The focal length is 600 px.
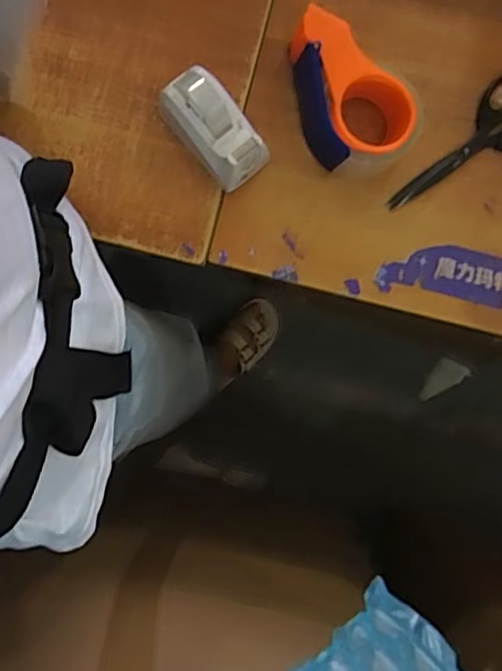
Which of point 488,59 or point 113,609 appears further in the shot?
point 113,609

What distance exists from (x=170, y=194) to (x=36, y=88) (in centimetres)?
17.3

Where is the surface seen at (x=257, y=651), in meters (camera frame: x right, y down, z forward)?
(0.005, 0.303, 0.681)

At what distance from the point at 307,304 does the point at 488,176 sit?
492mm

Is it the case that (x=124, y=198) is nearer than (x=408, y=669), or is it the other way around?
(x=408, y=669)

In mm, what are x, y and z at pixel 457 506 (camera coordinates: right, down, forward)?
(387, 301, 1242)

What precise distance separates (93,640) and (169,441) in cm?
70.3

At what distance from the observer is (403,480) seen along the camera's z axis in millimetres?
1275

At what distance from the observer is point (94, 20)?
1.856ft

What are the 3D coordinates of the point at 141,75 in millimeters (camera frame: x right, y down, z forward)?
(-109, -261, 560)

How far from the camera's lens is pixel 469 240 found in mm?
585

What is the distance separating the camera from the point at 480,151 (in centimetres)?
58.5

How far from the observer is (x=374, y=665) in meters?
0.486

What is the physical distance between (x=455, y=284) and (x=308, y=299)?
44.1cm

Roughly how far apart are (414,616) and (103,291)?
0.340 metres

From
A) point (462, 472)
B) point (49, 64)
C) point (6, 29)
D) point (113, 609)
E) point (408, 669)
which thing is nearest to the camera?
point (6, 29)

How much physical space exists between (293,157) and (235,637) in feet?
1.613

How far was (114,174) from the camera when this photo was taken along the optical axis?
22.19 inches

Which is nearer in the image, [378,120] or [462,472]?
[378,120]

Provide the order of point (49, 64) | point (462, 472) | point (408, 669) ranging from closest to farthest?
point (408, 669) → point (49, 64) → point (462, 472)

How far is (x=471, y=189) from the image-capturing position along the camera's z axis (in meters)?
0.585

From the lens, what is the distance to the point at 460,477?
1265 millimetres

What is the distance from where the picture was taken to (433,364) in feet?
4.437
